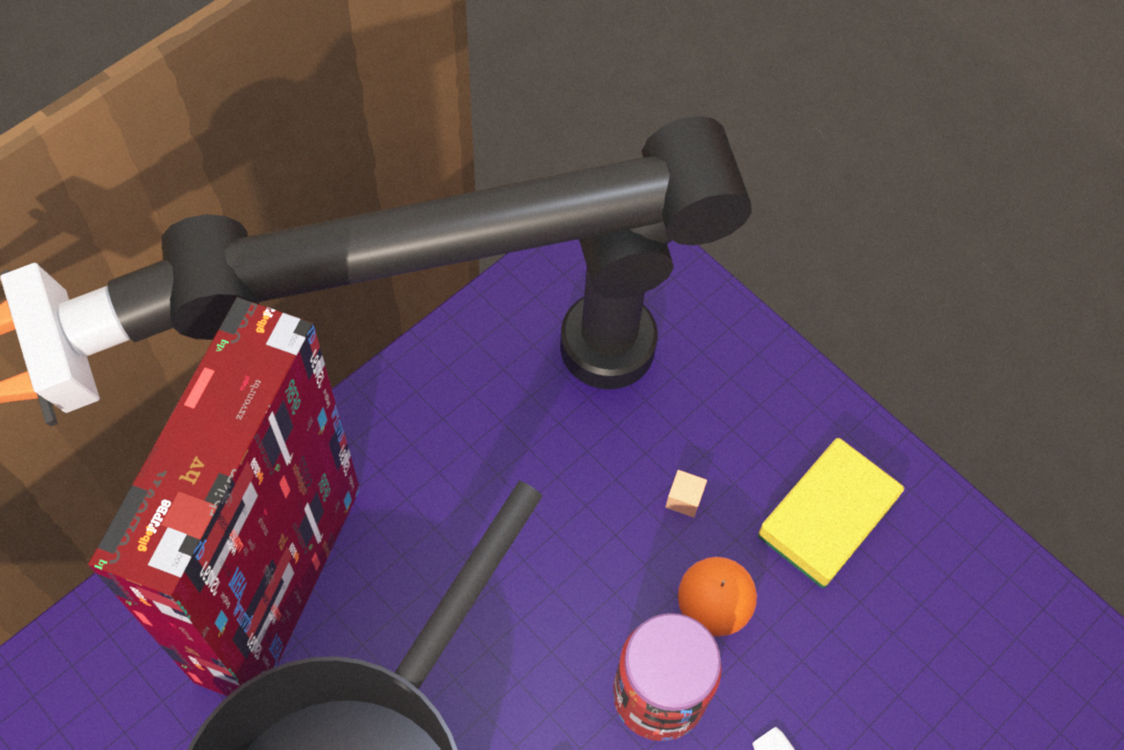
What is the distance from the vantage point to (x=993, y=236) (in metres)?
2.119

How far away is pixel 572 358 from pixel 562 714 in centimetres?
30.4

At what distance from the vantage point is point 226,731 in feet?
3.212

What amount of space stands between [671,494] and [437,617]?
24.9 centimetres

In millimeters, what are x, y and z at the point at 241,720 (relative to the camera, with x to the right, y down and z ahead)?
(-238, 256, 990)

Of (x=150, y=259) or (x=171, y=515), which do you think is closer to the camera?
(x=171, y=515)

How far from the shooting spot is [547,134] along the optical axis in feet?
7.163

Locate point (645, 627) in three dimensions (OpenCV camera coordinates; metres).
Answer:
(0.062, 0.186, 0.982)

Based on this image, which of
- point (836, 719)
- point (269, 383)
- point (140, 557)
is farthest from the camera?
point (836, 719)

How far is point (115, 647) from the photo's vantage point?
3.526 feet

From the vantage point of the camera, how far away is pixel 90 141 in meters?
1.088

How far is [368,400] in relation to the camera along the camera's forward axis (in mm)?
1180

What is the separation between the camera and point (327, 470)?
1.025m

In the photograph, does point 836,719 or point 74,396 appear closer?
point 74,396

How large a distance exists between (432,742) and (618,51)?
1494 millimetres

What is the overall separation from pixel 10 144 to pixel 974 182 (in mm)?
1580

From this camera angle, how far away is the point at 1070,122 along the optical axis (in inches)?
87.63
